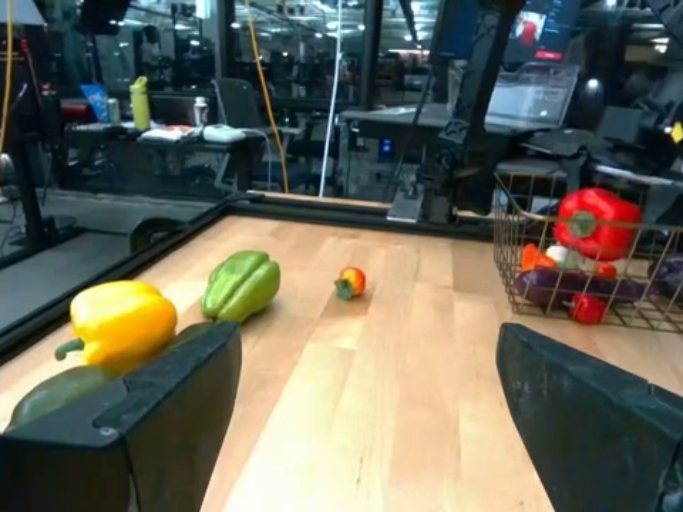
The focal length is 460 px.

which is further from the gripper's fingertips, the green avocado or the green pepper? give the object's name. the green pepper
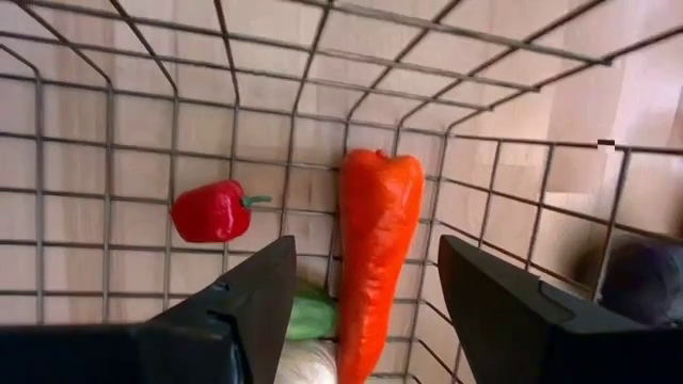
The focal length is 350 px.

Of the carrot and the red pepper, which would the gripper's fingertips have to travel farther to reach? the red pepper
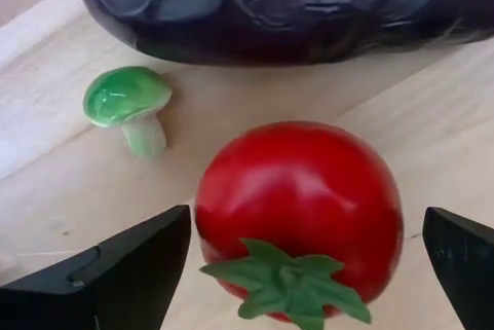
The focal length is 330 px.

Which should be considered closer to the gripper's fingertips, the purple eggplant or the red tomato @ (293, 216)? the red tomato
